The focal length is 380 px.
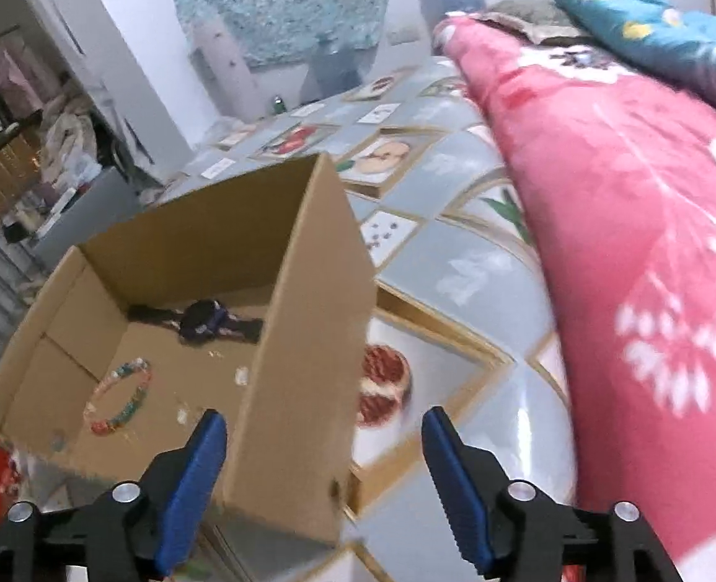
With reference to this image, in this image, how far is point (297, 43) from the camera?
6.215 ft

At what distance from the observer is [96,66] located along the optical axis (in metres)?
1.414

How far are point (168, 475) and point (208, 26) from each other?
7.852 ft

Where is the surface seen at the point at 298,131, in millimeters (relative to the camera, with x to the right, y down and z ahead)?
(-97, -276, 611)

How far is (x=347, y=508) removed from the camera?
194 mm

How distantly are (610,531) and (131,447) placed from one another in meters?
0.336

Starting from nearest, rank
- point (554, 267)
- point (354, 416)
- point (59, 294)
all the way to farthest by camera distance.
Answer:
point (354, 416) < point (554, 267) < point (59, 294)

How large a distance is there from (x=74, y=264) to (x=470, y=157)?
0.430 metres

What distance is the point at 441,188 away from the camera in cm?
34.7

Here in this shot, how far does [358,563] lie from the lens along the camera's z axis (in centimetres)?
16.9

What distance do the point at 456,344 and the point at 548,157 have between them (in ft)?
0.684

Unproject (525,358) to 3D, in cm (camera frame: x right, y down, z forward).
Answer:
(10.4, 4.0, 21.6)

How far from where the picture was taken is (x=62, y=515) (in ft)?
0.177

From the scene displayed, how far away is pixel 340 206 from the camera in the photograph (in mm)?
248

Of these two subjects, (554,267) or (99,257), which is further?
(99,257)

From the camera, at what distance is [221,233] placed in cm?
30.5

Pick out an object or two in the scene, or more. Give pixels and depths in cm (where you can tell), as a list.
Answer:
- box (310, 313): 18.4 cm
- bracelet (121, 393)
- pink floral blanket (688, 288)

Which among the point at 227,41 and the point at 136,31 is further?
the point at 227,41
